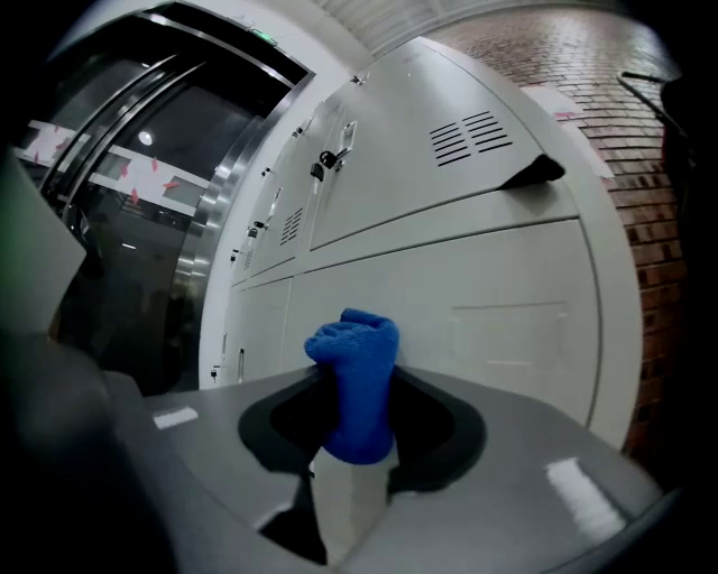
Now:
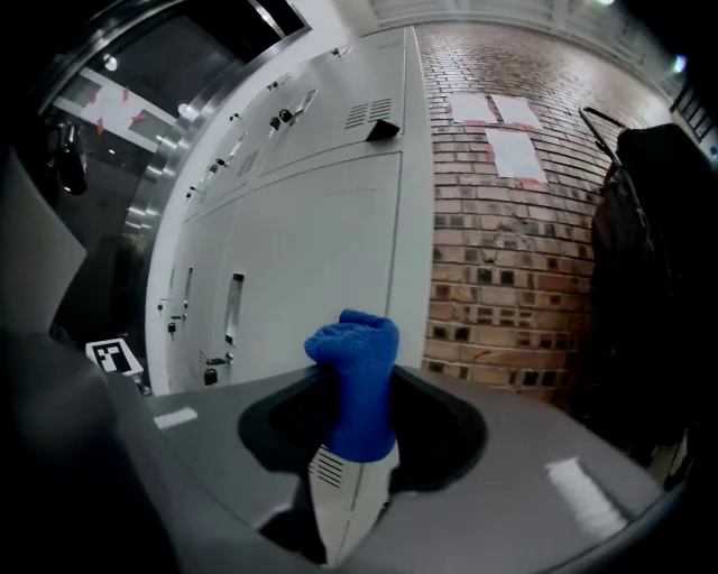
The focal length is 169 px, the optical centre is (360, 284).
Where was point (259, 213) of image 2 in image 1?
[326, 314]
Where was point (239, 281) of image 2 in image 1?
hidden
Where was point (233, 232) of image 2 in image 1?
[291, 330]
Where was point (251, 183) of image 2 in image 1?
[302, 258]
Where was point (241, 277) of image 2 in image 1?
hidden
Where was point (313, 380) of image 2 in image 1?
on the gripper
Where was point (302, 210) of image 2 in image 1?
[413, 331]
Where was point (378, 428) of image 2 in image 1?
on the gripper
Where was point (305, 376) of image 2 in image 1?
on the gripper
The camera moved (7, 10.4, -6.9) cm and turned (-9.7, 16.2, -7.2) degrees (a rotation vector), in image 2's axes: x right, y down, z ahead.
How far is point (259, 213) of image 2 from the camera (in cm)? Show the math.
Match in image 1: (326, 314)
Lens distortion: too large to triangulate
Depth ≈ 22.5 cm
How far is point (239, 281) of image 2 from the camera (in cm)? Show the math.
Match in image 1: hidden, so can't triangulate
Depth ≈ 21.9 cm
